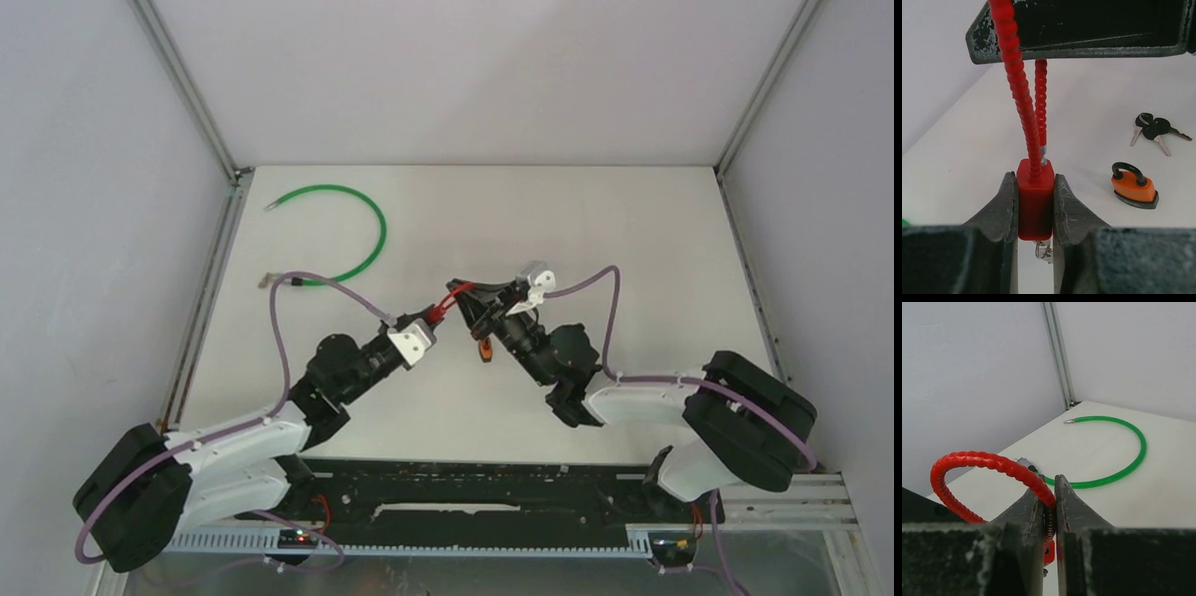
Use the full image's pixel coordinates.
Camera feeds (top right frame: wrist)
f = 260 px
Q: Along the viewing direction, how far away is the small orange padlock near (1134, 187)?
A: Approx. 27.5 cm.
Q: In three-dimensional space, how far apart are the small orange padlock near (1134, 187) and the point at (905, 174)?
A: Approx. 46.3 cm.
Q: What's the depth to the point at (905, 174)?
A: Approx. 53.3 cm.
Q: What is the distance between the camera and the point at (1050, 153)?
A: Approx. 40.3 cm.
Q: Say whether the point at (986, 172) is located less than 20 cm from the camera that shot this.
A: No.
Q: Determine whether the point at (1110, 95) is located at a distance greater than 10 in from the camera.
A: Yes.
